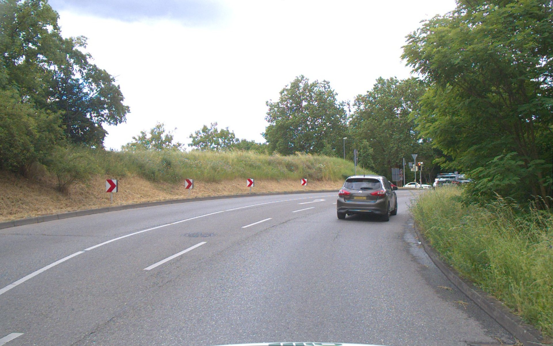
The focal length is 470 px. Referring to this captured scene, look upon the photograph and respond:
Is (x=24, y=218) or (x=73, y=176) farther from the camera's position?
(x=73, y=176)

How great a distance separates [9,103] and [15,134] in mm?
1173

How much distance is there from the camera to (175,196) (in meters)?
25.6

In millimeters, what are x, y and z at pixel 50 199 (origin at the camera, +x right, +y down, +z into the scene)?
(-8575, 1050, 17295)

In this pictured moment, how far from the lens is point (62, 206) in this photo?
56.3 feet

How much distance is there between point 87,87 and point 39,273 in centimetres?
2207

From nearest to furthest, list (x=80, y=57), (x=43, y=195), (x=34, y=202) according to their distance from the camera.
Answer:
(x=34, y=202) < (x=43, y=195) < (x=80, y=57)

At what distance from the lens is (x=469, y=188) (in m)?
9.71

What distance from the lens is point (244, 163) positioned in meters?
37.6

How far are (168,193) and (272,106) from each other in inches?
1915

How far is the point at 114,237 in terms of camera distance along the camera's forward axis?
10580 mm

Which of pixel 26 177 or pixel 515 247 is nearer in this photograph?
pixel 515 247

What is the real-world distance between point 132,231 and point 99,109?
53.0ft

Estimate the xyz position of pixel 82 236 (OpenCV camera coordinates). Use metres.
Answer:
(-4.60, 1.46, 10.78)

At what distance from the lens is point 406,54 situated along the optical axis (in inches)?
372

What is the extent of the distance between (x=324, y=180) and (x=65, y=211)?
104 feet

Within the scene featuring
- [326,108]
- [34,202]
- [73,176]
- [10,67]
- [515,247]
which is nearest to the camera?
[515,247]

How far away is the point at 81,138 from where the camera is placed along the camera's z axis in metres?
26.2

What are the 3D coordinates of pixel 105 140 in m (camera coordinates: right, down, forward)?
(-9.79, -1.57, 25.91)

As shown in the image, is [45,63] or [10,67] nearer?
[10,67]

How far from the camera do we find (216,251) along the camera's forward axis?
916 centimetres

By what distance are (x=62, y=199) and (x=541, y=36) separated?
16.6m

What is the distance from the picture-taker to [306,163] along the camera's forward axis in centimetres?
4481
